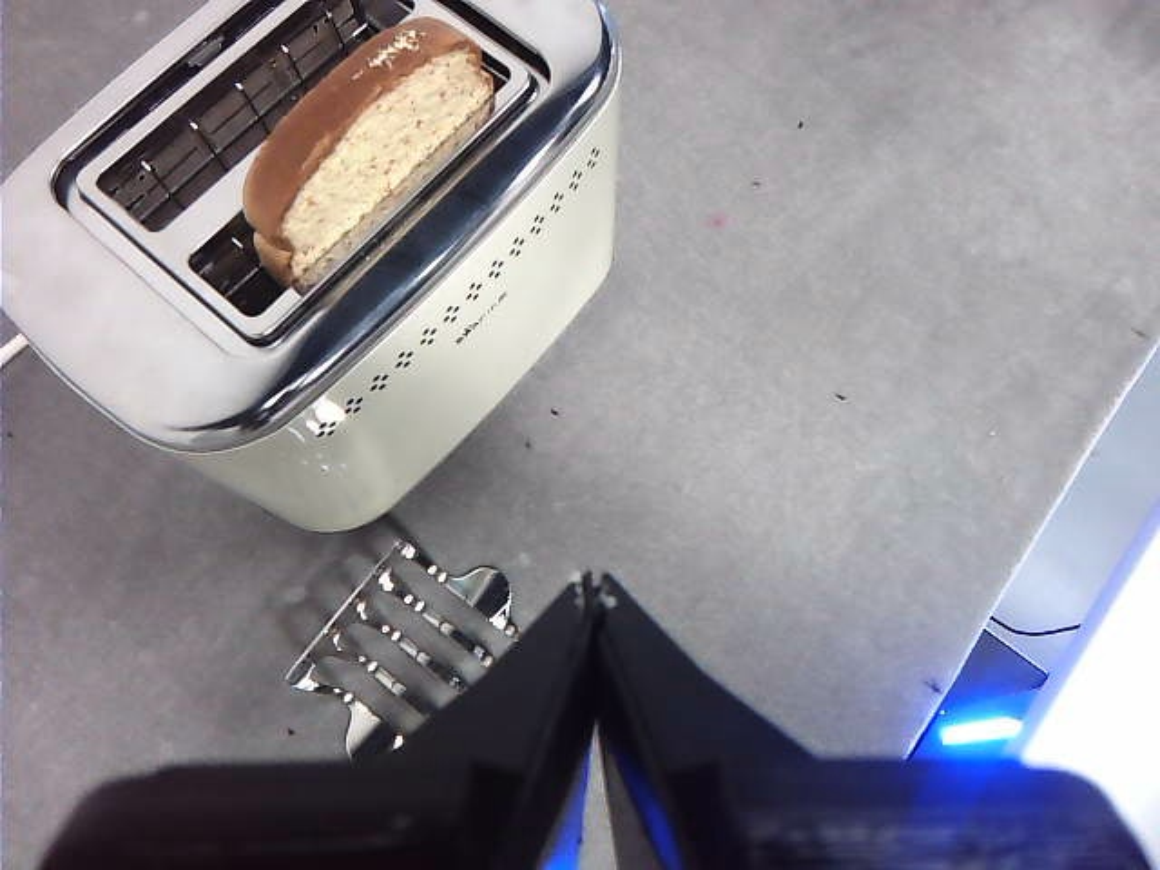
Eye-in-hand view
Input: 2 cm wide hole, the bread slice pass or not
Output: no
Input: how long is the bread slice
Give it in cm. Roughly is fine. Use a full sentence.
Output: The physical length of the bread slice comes to roughly 10 cm.
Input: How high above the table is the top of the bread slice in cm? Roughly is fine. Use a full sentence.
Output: Measured up from the table, the highest point of the bread slice is at 23 cm.
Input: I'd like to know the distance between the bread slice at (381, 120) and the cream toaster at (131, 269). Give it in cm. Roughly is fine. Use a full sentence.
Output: A string stretched from the bread slice at (381, 120) to the cream toaster at (131, 269) would measure 11 cm.
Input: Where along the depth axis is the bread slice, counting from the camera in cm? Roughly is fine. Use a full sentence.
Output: The bread slice appears at a camera distance of 27 cm.
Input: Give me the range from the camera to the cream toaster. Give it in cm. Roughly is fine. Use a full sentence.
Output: Looking through the camera, the cream toaster is about 30 cm away.
